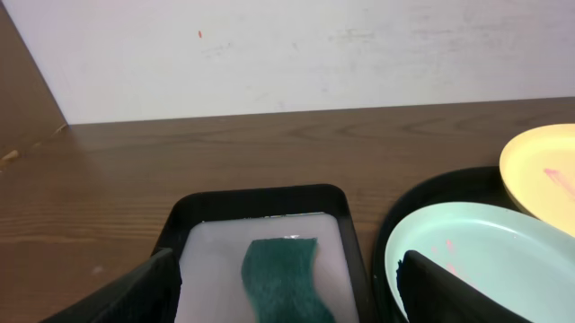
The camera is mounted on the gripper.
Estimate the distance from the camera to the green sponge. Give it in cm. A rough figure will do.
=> 26 centimetres
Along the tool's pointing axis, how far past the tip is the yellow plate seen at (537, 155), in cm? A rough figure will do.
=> 25 centimetres
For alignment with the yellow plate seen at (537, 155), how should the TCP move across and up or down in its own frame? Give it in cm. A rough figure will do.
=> right 30 centimetres and down 8 centimetres
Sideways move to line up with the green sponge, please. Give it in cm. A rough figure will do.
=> 1 centimetre left
